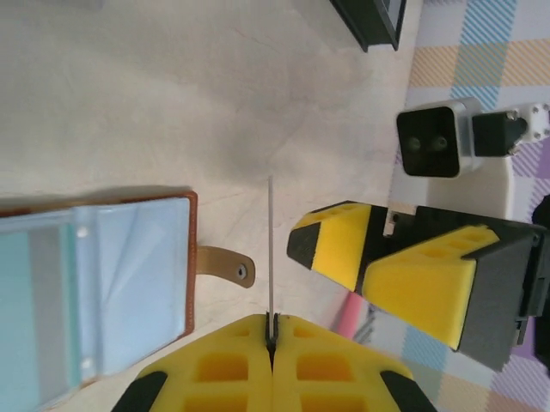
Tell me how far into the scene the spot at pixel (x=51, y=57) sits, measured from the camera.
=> About 0.145 m.
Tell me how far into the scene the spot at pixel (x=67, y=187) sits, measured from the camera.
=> About 0.160 m.
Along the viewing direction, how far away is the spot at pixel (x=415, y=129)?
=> About 0.198 m.
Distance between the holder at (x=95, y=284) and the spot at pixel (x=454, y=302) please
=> About 0.162 m.
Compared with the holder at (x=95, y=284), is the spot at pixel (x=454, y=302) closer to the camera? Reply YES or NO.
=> YES.
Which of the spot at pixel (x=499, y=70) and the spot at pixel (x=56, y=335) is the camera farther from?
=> The spot at pixel (x=499, y=70).
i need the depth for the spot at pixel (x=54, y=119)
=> About 0.150 m.
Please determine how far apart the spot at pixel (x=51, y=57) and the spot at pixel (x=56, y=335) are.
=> About 0.125 m.
